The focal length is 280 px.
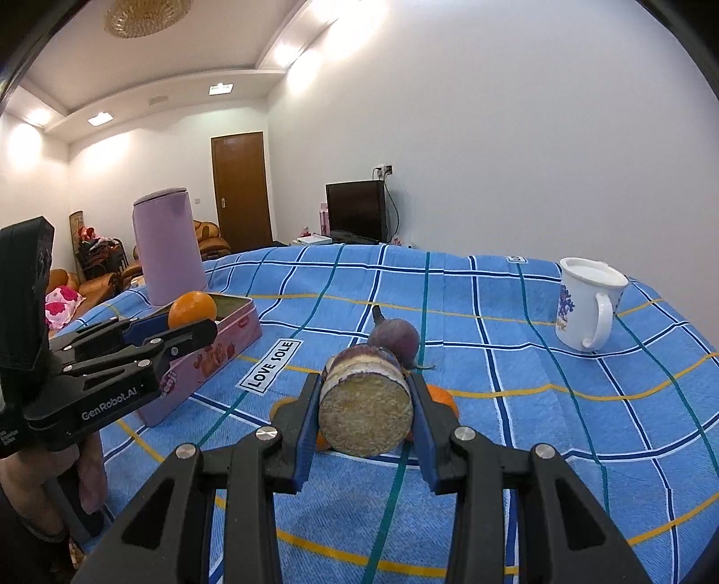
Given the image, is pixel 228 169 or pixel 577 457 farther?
pixel 228 169

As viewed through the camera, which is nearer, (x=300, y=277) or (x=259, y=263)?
(x=300, y=277)

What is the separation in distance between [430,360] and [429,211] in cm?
153.7

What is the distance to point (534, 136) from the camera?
899mm

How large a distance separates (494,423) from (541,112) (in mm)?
1368

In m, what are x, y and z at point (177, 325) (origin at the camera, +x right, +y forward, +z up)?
(-0.129, 0.161, -0.011)

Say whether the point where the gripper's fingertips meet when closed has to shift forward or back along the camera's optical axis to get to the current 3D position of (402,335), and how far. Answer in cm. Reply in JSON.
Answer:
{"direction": "forward", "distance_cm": 12.1}

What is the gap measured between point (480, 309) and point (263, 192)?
14.978ft

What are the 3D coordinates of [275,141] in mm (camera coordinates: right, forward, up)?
(-1324, 3482, 2554)

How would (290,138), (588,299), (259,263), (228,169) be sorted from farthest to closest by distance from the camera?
1. (228,169)
2. (290,138)
3. (259,263)
4. (588,299)

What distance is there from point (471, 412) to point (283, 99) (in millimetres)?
4248

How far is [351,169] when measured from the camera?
2.158 meters

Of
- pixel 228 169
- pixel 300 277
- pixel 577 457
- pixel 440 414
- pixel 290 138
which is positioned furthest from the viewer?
pixel 228 169

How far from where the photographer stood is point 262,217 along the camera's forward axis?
4230mm

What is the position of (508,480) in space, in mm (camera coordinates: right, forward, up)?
(43, 61, -50)

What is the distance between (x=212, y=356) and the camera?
264mm

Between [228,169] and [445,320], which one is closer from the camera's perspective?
[445,320]

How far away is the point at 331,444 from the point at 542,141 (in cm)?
140.0

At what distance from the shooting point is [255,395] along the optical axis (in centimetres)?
23.9

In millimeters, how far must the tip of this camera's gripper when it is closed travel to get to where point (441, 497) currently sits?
97

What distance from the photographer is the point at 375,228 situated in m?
1.911

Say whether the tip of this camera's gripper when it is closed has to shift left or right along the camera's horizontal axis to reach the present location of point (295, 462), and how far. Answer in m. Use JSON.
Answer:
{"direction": "left", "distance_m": 0.020}

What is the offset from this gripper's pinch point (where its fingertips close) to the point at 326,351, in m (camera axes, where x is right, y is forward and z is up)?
(-0.040, 0.174, -0.010)

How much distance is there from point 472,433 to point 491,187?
145.9cm

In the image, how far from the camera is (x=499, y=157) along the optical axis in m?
1.102

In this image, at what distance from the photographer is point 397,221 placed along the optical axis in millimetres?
1889

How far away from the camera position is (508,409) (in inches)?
7.76
